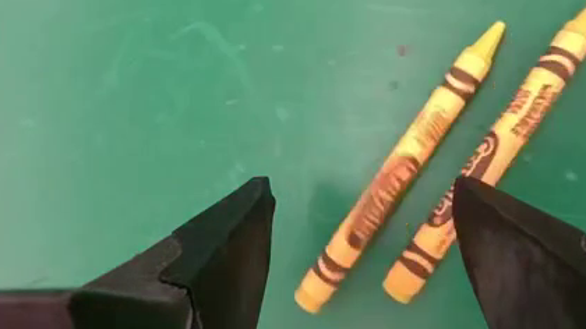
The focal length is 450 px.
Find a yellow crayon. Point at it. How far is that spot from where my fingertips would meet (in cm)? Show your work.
Where the fingertips would meet: pixel (362, 200), depth ≈ 11.0 cm
Yellow crayon: pixel (463, 77), depth ≈ 11.9 cm
Forward = object depth − fingertip depth = 11.9 − 11.0 = 0.9 cm
Right of the fingertips ≈ 2.8 cm
Down from the fingertips ≈ -3.1 cm
Total distance = √(forward² + right² + down²) = √(0.9² + 2.8² + (-3.1)²) = 4.3 cm
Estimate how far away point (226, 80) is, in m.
0.150
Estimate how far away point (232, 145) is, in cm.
14.7
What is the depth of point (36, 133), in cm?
17.3
